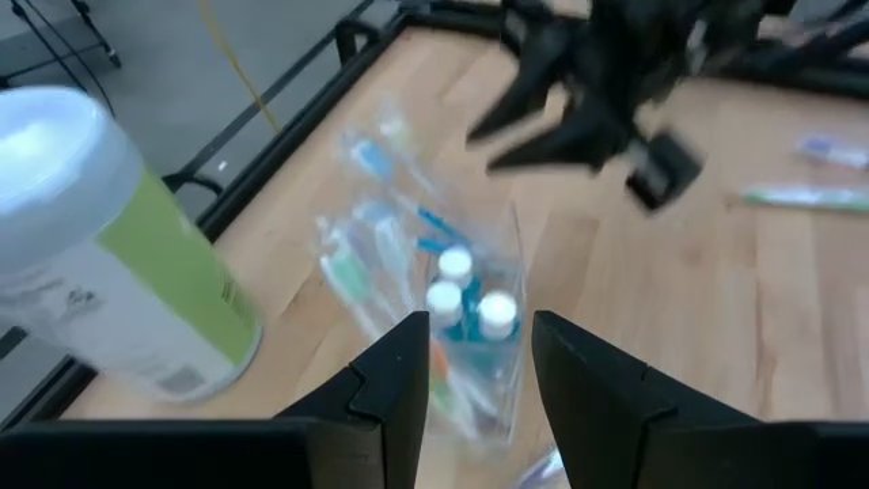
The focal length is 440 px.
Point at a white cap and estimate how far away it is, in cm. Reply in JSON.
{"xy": [498, 310], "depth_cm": 26.7}
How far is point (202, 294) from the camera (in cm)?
28.8
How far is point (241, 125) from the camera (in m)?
1.968
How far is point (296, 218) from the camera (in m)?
0.451
